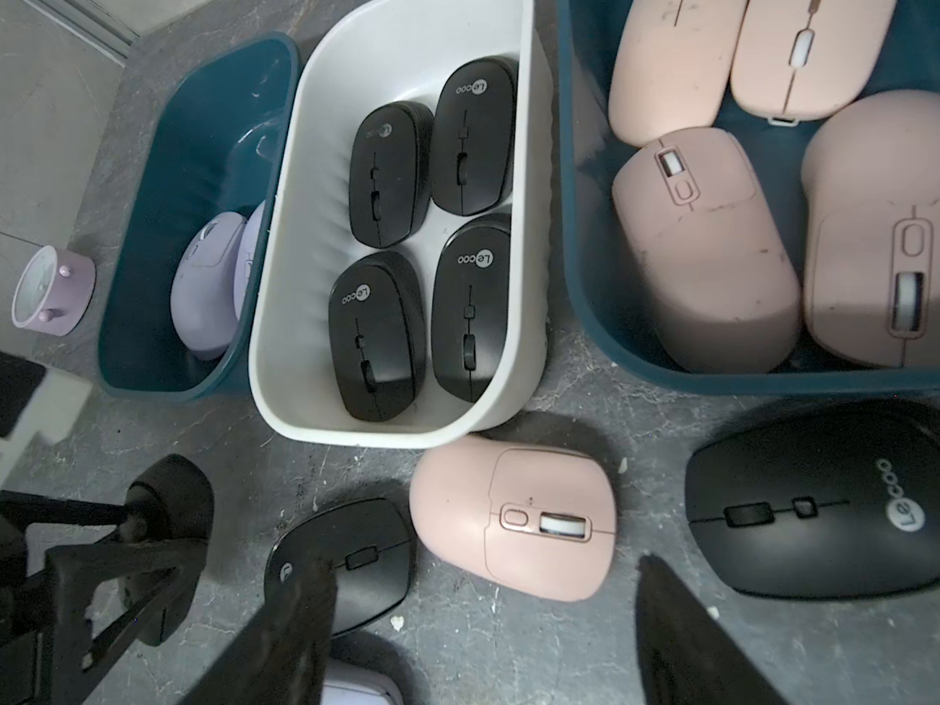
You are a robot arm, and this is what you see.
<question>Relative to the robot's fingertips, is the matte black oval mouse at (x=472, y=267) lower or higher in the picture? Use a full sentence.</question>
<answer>In the picture, the matte black oval mouse at (x=472, y=267) appears higher than the robot's fingertips.</answer>
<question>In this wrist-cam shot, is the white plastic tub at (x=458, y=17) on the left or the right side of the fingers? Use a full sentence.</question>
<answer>With respect to the fingers, the white plastic tub at (x=458, y=17) is located on the left.</answer>
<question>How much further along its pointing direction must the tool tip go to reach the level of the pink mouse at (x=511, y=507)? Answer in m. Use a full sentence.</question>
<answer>The forward distance from the fingertips along the tool axis to the pink mouse at (x=511, y=507) is 0.088 m.</answer>
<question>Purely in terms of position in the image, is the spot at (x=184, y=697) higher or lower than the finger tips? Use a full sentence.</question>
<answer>The spot at (x=184, y=697) is lower in the image.</answer>
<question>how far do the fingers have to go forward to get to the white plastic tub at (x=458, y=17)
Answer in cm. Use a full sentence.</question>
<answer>Only counting the approach direction, the white plastic tub at (x=458, y=17) is forward of the fingertip plane by 26.7 cm.</answer>
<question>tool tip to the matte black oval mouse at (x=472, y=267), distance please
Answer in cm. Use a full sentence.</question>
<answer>Measured from the fingertips, the matte black oval mouse at (x=472, y=267) is 17.0 cm away.</answer>
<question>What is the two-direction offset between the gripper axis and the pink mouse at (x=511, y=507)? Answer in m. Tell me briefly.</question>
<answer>Shift 0.009 m to the right and 0.081 m down.</answer>
